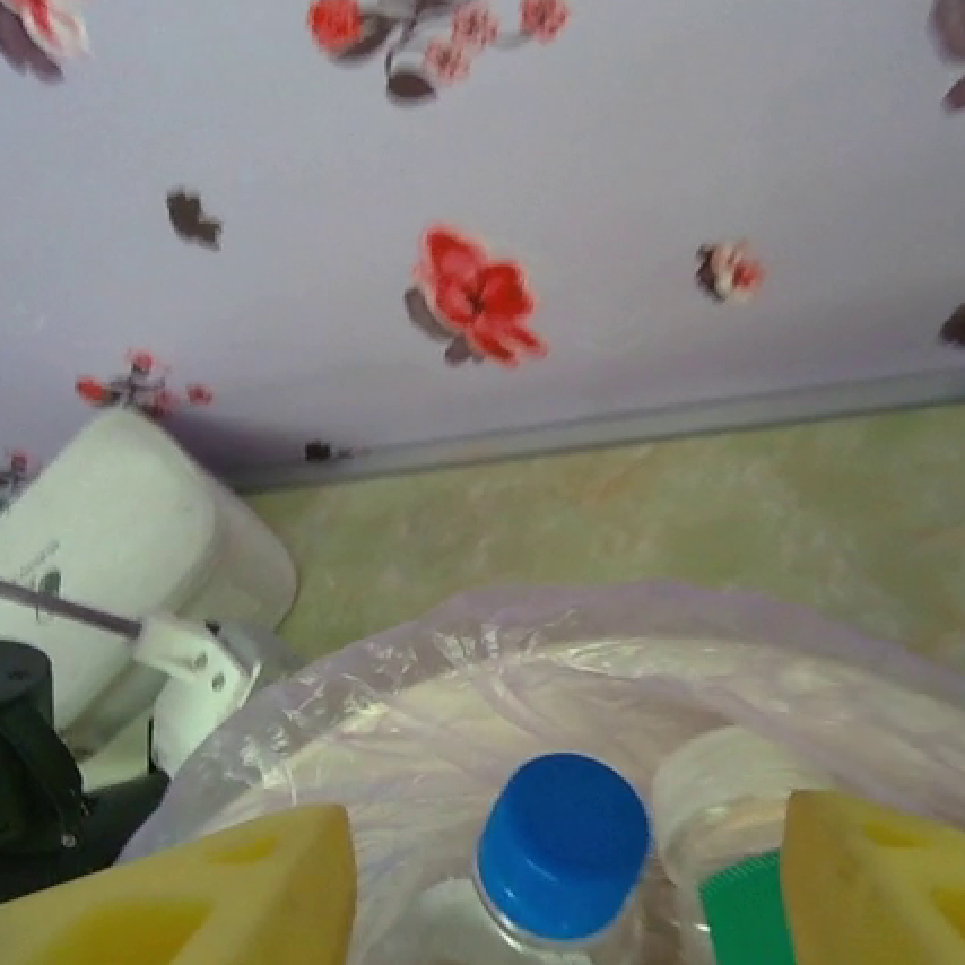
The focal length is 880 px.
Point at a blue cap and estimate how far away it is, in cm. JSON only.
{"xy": [561, 850], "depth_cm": 15.7}
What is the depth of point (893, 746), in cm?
16.2
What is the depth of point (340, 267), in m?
0.541
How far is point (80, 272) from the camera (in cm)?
57.6
